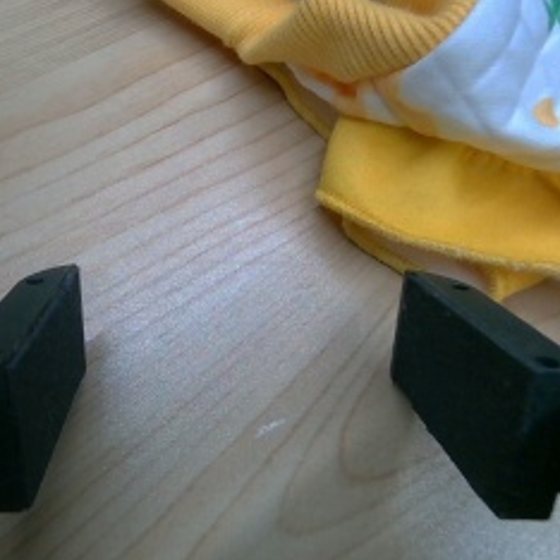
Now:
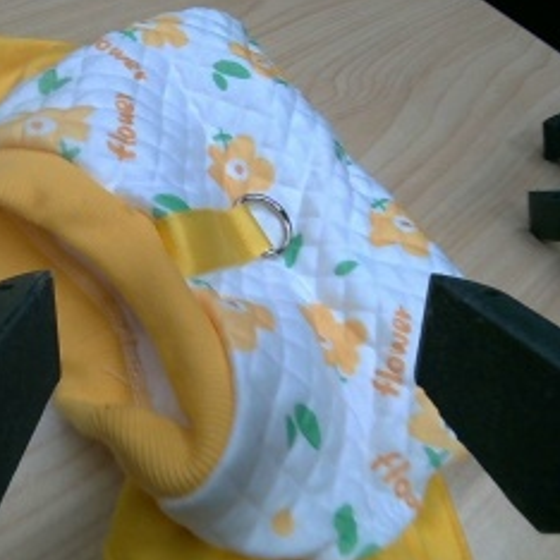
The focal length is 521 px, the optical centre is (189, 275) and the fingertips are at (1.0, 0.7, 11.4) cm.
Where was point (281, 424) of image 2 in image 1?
[536, 2]
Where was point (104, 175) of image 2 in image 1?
out of view
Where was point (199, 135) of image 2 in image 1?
out of view
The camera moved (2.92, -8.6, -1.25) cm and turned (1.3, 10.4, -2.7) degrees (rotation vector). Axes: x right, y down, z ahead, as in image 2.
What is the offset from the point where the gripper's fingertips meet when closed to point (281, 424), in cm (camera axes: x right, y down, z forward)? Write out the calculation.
In image 1: (536, 2)
Lens distortion: small
Without the rotation = (536, 2) rotated by (-1.3, -10.4, 2.7) degrees = (421, 55)
Disparity in y = 55 − 424 = -369 px
Pixels from centre = 55 − 275 = -220 px
Depth = (focal length × move down − pixels from centre × move ahead) ÷ disparity = (521 × (-8.6) − (-220) × (-1.25)) ÷ (-369) = (-4480.6 − 275) ÷ (-369) = -4755.6 ÷ (-369) = 12.9 cm
Right of the camera = (x − centre x) × depth ÷ focal length = (281 − 189) × 12.9 ÷ 521 = 2.3 cm
Down from the camera = (y − centre y) × depth ÷ focal length = (424 − 275) × 12.9 ÷ 521 = 3.7 cm
Offset = (right, down, depth) − fingertips = (2.3, 3.7, 12.9) − (1.0, 0.7, 11.4) = (1.3, 3.0, 1.5) cm
Would the fingertips close on that exact spot? no
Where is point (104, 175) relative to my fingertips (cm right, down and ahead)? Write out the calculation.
In image 1: out of view, so can't triangulate
Estimated depth ≈ 15.2 cm
Right of the camera = (x − centre x) × depth ÷ focal length = (104 − 189) × 15.2 ÷ 521 = -2.5 cm
Down from the camera = (y − centre y) × depth ÷ focal length = (175 − 275) × 15.2 ÷ 521 = -2.9 cm
Offset = (right, down, depth) − fingertips = (-2.5, -2.9, 15.2) − (1.0, 0.7, 11.4) = (-3.5, -3.6, 3.8) cm
Would the fingertips close on that exact spot? no
